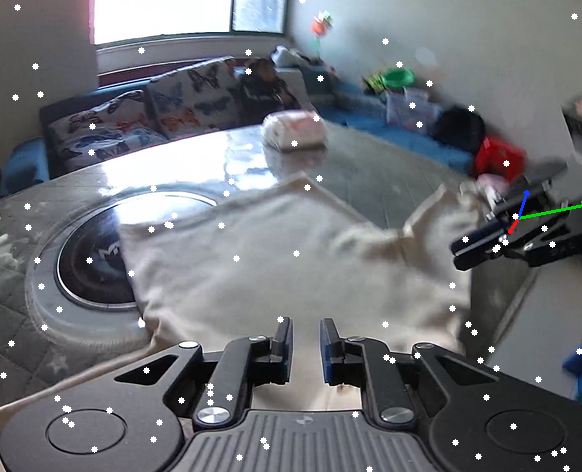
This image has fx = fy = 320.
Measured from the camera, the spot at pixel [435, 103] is 205.1 cm away.
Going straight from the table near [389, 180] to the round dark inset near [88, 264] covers 48.3 cm.
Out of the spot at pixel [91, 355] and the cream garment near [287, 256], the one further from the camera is the cream garment near [287, 256].
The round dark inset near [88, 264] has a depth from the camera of 31.2 cm.
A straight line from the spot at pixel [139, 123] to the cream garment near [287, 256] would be 172.6 cm long.
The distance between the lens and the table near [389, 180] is 53.3 cm.
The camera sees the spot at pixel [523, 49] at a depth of 135.9 cm.
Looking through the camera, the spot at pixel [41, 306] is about 25.0 cm away.
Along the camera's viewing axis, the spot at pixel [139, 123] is 163.2 cm out.
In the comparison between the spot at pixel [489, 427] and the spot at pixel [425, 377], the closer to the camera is the spot at pixel [489, 427].
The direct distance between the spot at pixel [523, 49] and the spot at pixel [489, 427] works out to 234.3 cm.
